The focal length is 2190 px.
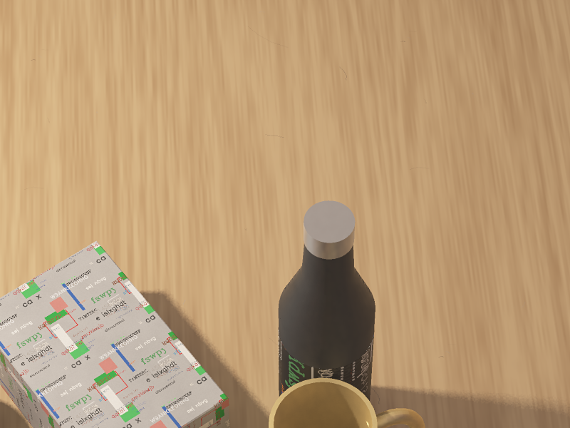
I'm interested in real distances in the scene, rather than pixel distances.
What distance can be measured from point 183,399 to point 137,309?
76 millimetres

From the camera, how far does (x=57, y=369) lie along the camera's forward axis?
4.636 ft

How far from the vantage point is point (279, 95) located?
5.324 ft

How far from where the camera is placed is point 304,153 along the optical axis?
1592 mm

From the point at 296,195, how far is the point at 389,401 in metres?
0.182

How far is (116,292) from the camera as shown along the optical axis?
1447 millimetres

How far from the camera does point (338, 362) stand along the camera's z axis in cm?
134.9

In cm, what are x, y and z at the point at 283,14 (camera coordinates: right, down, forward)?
(-0.1, -15.2, 166.8)

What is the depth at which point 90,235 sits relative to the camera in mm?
1551

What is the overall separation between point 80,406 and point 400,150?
1.100 ft

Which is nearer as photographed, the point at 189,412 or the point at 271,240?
the point at 189,412

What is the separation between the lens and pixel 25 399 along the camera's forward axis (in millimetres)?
1437

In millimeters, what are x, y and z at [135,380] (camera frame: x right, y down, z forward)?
(-96, 107, 1408)

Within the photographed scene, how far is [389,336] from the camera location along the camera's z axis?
150.3 cm

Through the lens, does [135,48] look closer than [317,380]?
No

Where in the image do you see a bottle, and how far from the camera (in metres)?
[327, 307], 1.316 metres

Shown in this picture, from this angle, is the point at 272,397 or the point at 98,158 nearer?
the point at 272,397

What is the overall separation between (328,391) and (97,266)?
0.637ft
